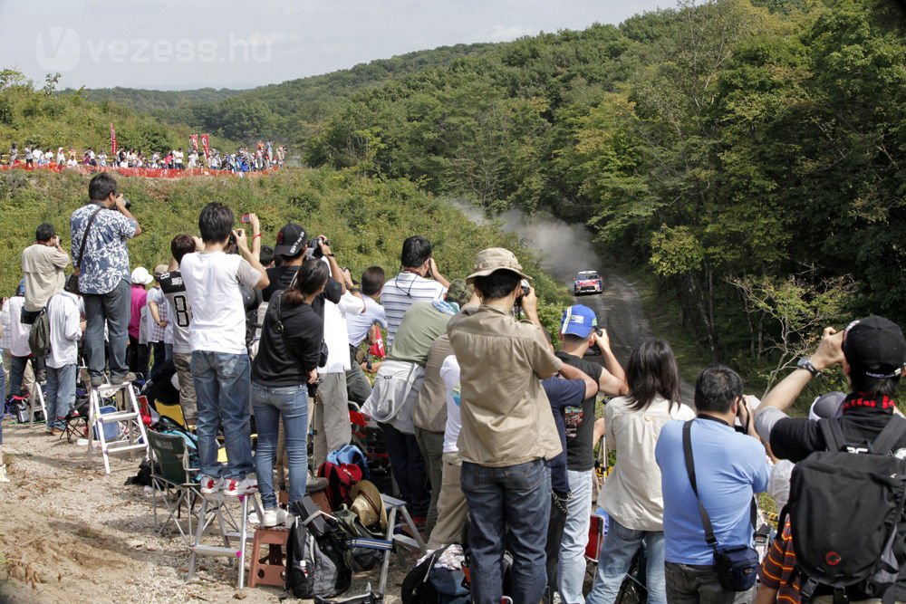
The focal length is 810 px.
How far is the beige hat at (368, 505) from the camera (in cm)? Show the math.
Edges: (358, 481), (374, 529)
Actual size ≈ 30.8 cm
Apparent size = √((374 - 358)² + (529 - 481)²) = 51 px
Distance from the camera = focal length × actual size / apparent size = 810 × 30.8 / 51 = 489.2 cm
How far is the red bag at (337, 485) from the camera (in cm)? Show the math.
Edges: (333, 463), (333, 511)
Actual size ≈ 30.9 cm
Apparent size = 511 - 463 = 48 px
Distance from the camera = focal length × actual size / apparent size = 810 × 30.9 / 48 = 521.4 cm
